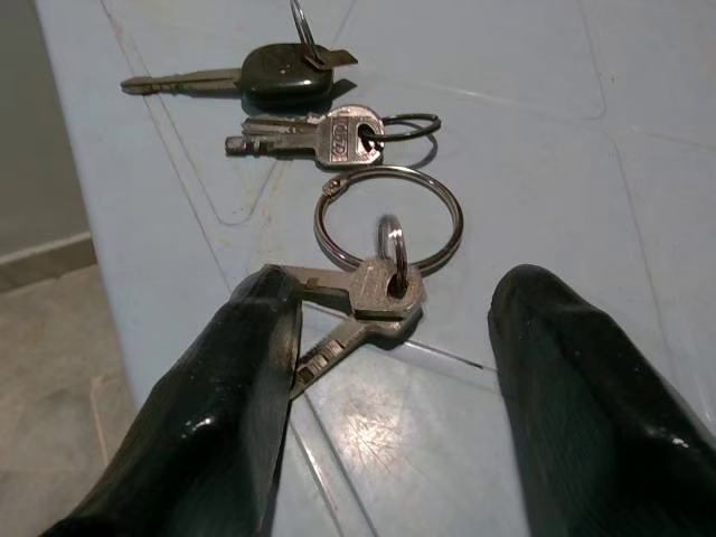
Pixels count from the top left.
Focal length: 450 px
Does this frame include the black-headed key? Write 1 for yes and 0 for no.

1

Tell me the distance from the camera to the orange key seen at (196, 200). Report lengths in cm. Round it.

not in this picture

